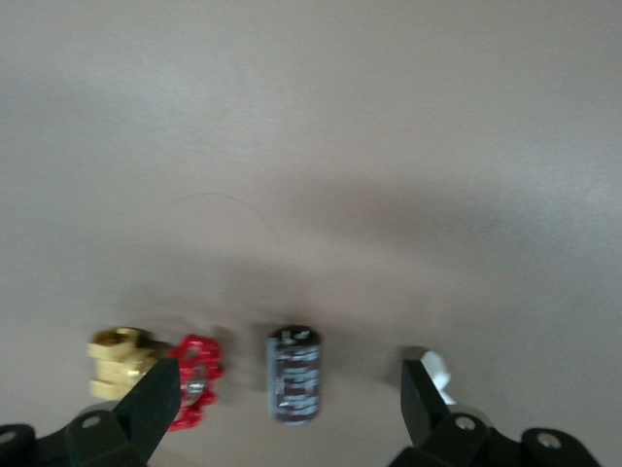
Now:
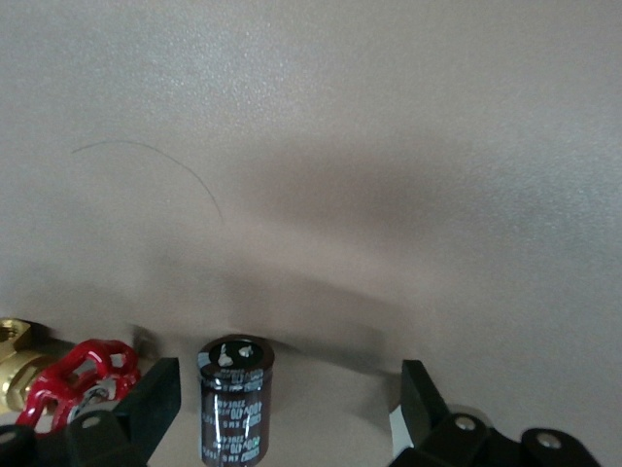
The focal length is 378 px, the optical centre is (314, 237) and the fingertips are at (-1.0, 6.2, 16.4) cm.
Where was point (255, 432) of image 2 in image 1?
[313, 392]
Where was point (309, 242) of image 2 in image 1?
[341, 253]
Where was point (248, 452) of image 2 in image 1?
[309, 408]
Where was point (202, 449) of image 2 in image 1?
[275, 407]
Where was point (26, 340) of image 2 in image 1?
[137, 341]
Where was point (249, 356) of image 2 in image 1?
[304, 337]
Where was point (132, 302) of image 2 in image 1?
[213, 308]
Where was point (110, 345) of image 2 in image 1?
[203, 338]
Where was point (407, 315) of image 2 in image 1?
[416, 302]
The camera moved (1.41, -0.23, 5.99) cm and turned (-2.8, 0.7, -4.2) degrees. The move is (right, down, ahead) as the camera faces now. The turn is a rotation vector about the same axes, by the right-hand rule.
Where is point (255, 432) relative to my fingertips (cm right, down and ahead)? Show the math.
Match in image 1: (313, 392)
Lens distortion: small
With the camera's turn undone = (313, 392) rotated by (2.8, -0.7, 4.2) degrees = (298, 370)
Parallax in y = 370 − 432 = -62 px
Pixels from centre = 370 − 237 = 133 px
Depth = (focal length × move down − pixels from centre × move ahead) ÷ parallax = (378 × (-0.23) − 133 × 5.99) ÷ (-62) = (-86.94 − 796.67) ÷ (-62) = -883.61 ÷ (-62) = 14.3 cm
Right of the camera = (x − centre x) × depth ÷ focal length = (255 − 314) × 14.3 ÷ 378 = -2.2 cm
Down from the camera = (y − centre y) × depth ÷ focal length = (432 − 237) × 14.3 ÷ 378 = 7.4 cm
Offset = (right, down, depth) − fingertips = (-2.2, 7.4, 14.3) − (-1.0, 6.2, 16.4) = (-1.2, 1.2, -2.1) cm
Would closing now pinch that exact spot? yes
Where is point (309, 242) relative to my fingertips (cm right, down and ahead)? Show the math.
Match in image 1: (341, 253)
Lens distortion: small
With the camera's turn undone = (341, 253) rotated by (2.8, -0.7, 4.2) degrees = (336, 236)
Parallax in x = 336 − 309 = 27 px
Pixels from centre = 336 − 314 = 22 px
Depth = (focal length × move right − pixels from centre × move ahead) ÷ parallax = (378 × 1.41 − 22 × 5.99) ÷ 27 = (532.98 − 131.78) ÷ 27 = 401.2 ÷ 27 = 14.9 cm
Right of the camera = (x − centre x) × depth ÷ focal length = (309 − 314) × 14.9 ÷ 378 = -0.2 cm
Down from the camera = (y − centre y) × depth ÷ focal length = (242 − 237) × 14.9 ÷ 378 = 0.2 cm
Offset = (right, down, depth) − fingertips = (-0.2, 0.2, 14.9) − (-1.0, 6.2, 16.4) = (0.8, -6.0, -1.5) cm
Would closing now pinch that exact spot? no
